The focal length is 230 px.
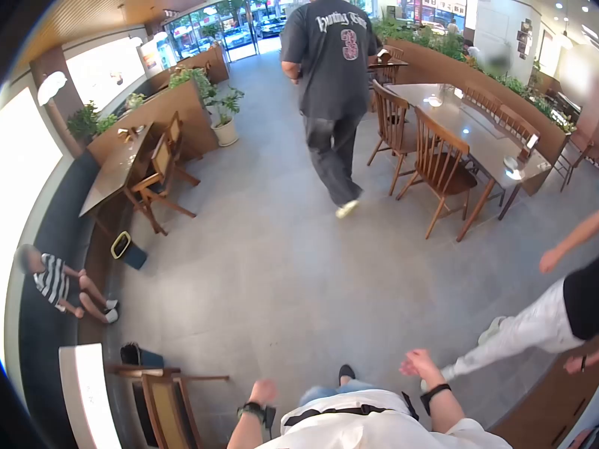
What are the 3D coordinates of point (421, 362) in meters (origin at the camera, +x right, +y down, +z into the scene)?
(0.305, 0.357, 0.452)

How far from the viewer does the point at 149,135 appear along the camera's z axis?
1.714m

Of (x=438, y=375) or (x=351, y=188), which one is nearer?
(x=438, y=375)

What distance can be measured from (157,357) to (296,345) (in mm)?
1030

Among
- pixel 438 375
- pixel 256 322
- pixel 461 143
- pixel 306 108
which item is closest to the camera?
pixel 438 375

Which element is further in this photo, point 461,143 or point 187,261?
point 187,261

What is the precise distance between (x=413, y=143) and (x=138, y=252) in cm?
269.2

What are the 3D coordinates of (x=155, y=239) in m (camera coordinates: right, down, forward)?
(-1.343, 0.125, 1.826)

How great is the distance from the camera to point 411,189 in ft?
5.642

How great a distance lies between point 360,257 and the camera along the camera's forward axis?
140.0 centimetres

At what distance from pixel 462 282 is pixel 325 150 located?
127.2 centimetres

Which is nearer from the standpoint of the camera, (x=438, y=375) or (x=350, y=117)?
(x=438, y=375)

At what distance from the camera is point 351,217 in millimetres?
1561

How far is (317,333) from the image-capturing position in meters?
1.232

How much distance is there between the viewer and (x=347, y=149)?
148.5 centimetres

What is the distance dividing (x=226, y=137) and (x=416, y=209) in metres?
2.048

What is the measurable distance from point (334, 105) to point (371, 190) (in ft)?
2.721

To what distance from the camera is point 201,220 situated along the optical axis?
185.3 centimetres

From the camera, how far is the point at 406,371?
1.644 feet

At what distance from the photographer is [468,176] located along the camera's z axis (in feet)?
4.017

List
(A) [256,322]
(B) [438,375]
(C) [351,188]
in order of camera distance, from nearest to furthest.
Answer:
(B) [438,375] → (A) [256,322] → (C) [351,188]

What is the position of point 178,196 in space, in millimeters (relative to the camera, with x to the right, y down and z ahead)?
(-1233, -289, 2089)

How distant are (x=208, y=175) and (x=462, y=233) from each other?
229.8cm
